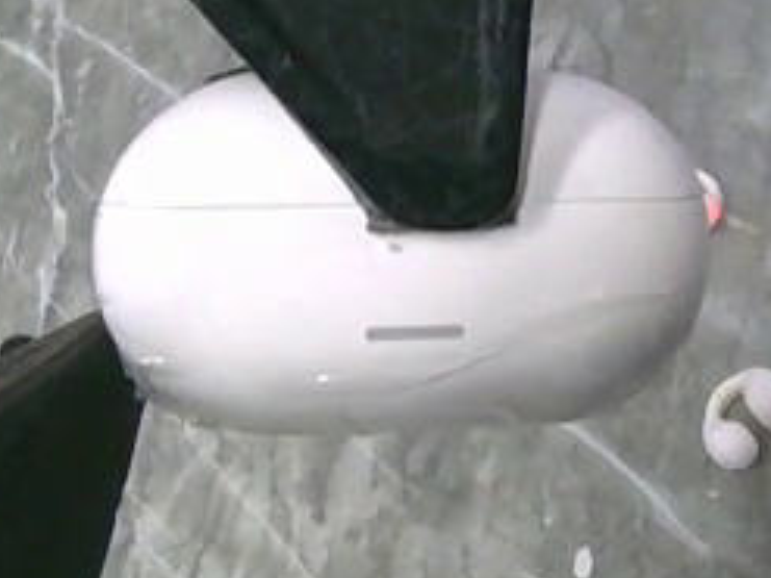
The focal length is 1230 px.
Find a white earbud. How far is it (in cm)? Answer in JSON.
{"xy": [760, 395], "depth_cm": 31.5}
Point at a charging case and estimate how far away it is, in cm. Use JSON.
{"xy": [266, 310], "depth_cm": 12.4}
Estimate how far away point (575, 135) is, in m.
0.13
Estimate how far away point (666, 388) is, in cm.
33.4
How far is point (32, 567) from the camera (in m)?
0.12
